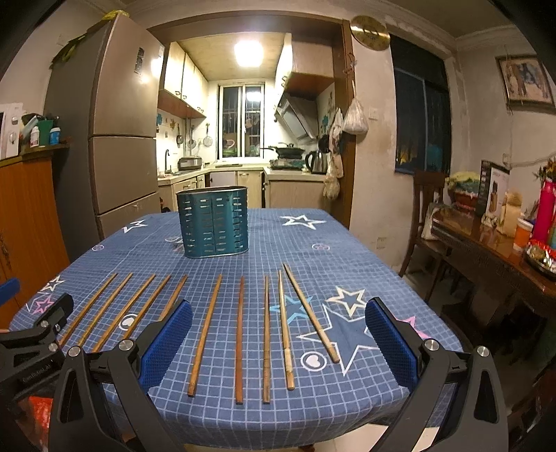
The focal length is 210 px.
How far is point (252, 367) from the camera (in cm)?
19.8
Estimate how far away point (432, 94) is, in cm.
125.9
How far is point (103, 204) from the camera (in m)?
0.709
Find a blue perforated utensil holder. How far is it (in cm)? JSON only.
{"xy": [213, 215], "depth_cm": 42.3}
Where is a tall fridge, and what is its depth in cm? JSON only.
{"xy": [120, 153], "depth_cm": 78.1}
